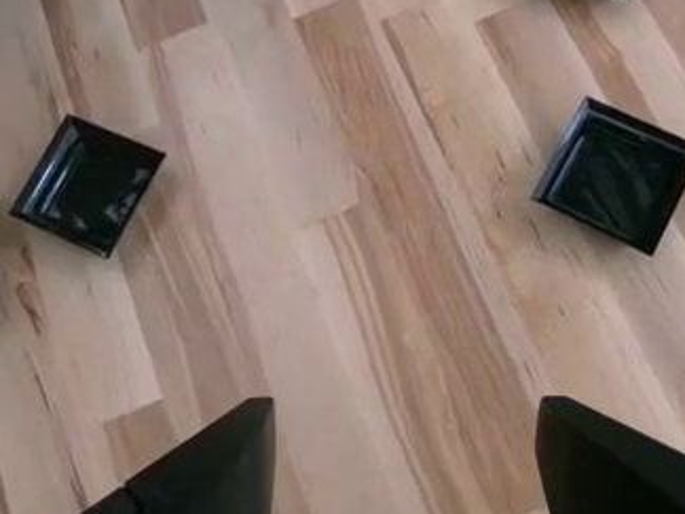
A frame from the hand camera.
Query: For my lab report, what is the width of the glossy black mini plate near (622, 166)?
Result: 2.4 in
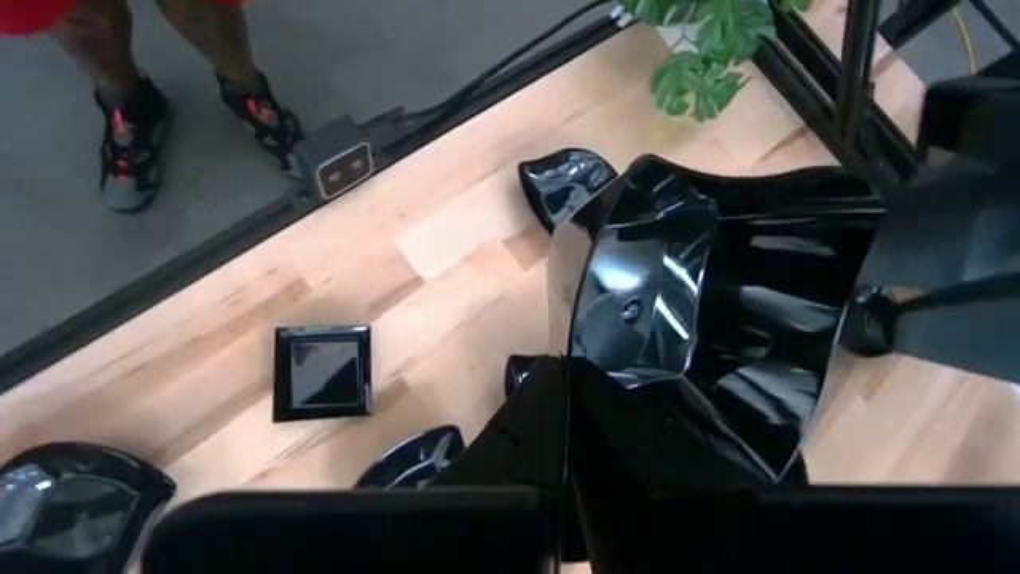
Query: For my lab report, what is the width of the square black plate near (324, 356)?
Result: 2.4 in
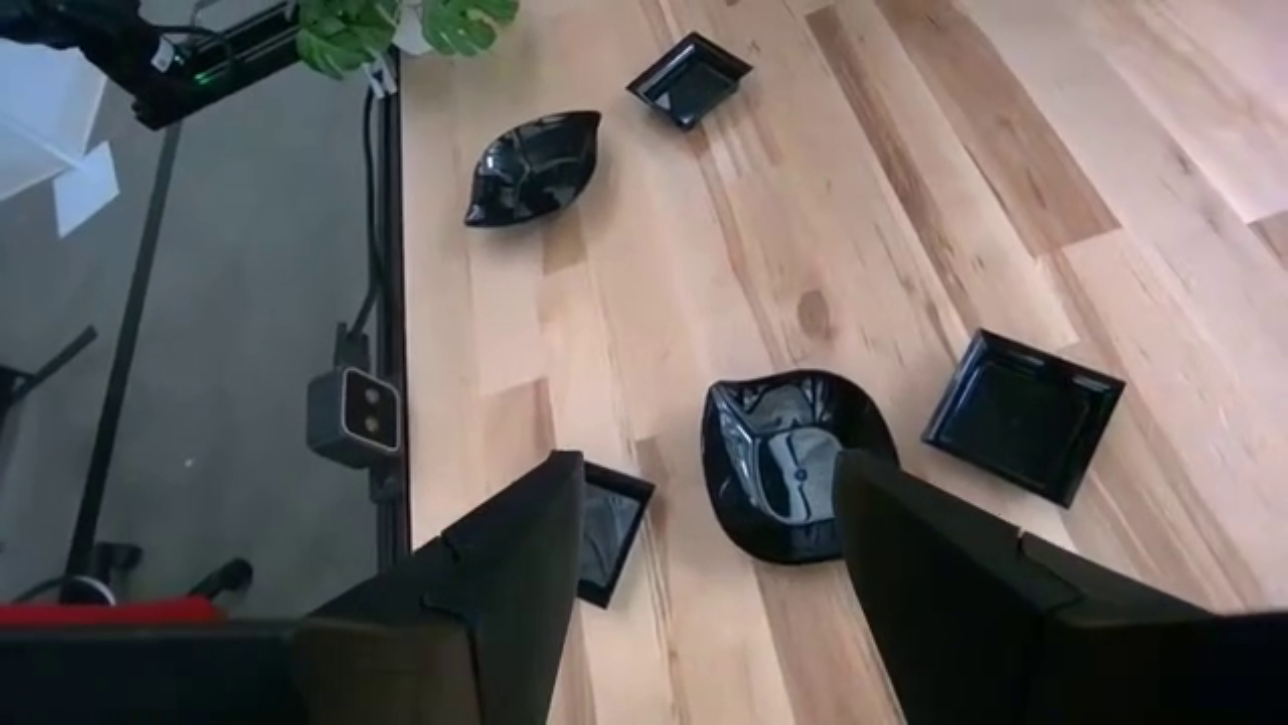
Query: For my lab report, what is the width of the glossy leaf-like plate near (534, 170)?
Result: 3.5 in
